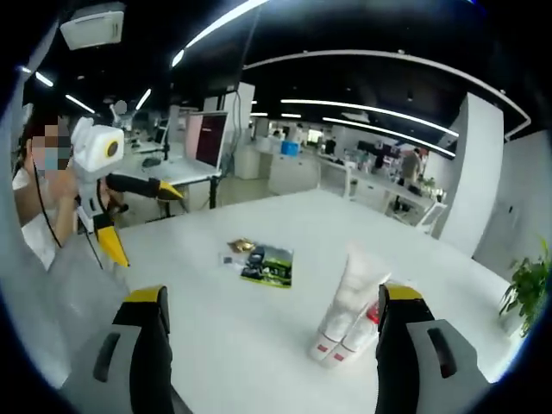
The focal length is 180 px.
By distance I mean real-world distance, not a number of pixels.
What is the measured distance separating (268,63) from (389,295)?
14.532ft

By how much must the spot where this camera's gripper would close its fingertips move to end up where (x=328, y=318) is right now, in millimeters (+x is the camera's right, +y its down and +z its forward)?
(72, 112, 103)

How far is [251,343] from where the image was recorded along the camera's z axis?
24.0 cm

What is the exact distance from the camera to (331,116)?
4525 mm

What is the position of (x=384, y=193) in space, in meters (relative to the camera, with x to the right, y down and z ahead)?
(1.417, -0.181, 2.026)

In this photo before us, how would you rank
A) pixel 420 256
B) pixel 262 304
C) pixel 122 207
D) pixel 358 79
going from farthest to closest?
pixel 358 79 → pixel 122 207 → pixel 420 256 → pixel 262 304

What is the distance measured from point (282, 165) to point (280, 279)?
271.5 centimetres

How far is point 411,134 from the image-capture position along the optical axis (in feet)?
11.415

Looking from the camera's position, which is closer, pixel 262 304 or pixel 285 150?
pixel 262 304

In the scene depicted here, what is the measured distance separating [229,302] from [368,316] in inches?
9.96

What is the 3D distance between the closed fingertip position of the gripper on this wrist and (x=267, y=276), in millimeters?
297

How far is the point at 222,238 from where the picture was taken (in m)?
0.525

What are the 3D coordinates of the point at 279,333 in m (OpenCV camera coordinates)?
(0.010, 0.220, 0.266)

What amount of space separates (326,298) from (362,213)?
71.0 centimetres

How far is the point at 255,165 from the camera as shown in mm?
3715

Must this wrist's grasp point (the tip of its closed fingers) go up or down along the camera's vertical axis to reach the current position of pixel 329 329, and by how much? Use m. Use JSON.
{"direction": "down", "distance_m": 0.104}

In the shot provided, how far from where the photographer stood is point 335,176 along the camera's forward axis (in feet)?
6.715

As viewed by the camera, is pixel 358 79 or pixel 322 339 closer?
pixel 322 339

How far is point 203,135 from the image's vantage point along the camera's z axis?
0.706 meters

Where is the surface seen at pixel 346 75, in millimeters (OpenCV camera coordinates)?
(1510, -2732, 2826)

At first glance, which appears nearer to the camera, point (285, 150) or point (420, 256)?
point (420, 256)

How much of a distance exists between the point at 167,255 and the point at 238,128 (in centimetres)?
415.4

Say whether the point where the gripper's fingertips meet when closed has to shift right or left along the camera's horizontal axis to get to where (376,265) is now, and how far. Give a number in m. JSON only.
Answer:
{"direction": "right", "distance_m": 0.113}

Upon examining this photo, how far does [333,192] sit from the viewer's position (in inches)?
82.39

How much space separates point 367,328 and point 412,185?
3127 mm

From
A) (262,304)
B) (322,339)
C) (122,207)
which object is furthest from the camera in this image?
(122,207)

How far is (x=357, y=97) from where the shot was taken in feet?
11.622
